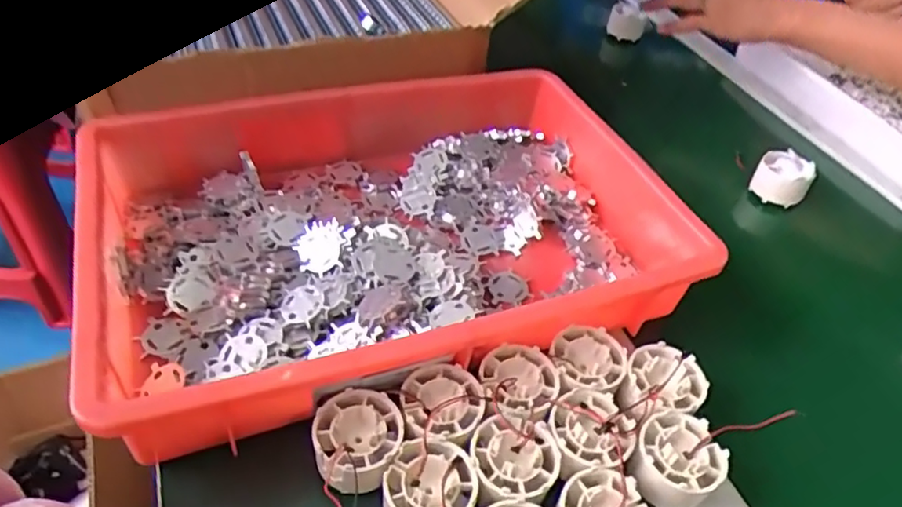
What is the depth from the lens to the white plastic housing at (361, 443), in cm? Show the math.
Opposite edges: (358, 388), (358, 493)
Real size parallel to the image plane: about 6.3 cm
Size in pixels = 493 - 388 = 105 px
Focal length: about 600 px
Depth = focal length * real size / size in pixels = 600 * 6.3 / 105 = 36.0 cm
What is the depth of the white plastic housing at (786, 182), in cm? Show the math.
Opposite edges: (792, 149), (762, 203)
Real size parallel to the image plane: about 6.3 cm
Size in pixels = sqrt((792 - 762)^2 + (203 - 149)^2) = 62 px
Depth = focal length * real size / size in pixels = 600 * 6.3 / 62 = 61.0 cm
